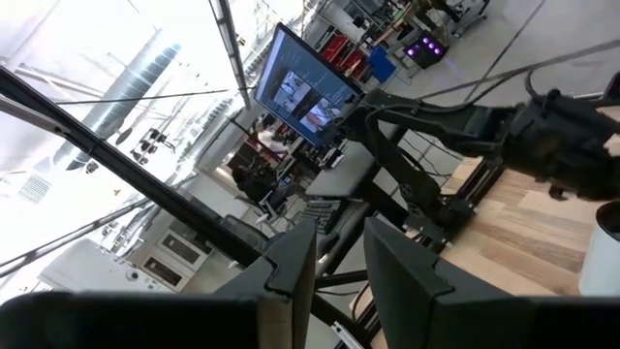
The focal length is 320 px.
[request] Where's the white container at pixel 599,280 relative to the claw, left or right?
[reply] The white container at pixel 599,280? right.
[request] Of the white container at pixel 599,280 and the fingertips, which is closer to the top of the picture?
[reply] The fingertips are nearer the top of the picture than the white container at pixel 599,280.
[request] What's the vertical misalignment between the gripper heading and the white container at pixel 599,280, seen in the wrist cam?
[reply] Offset is 0.160 meters down.
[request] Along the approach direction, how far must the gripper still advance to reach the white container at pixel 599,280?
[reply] 0.171 meters more.
